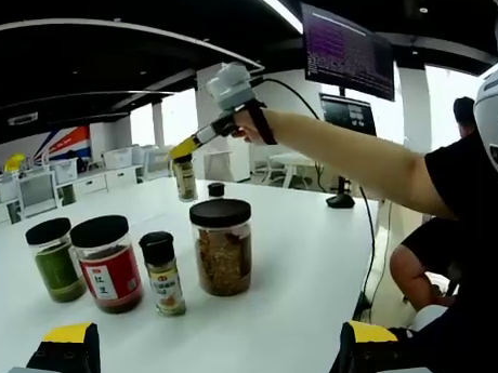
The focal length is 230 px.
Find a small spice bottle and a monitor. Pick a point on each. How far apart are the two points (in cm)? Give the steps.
Small spice bottle: pixel (157, 244), depth ≈ 24.9 cm
Monitor: pixel (346, 112), depth ≈ 85.2 cm
Gap across the image ≈ 83.0 cm
Depth gap = 85.2 − 24.9 = 60.3 cm
Distance = √(gap across the image² + depth gap²) = √(83.0² + 60.3²) = 102.6 cm
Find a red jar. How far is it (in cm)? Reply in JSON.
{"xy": [101, 242], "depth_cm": 25.0}
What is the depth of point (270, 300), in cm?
30.1
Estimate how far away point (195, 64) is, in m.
3.979
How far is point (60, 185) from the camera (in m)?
1.935
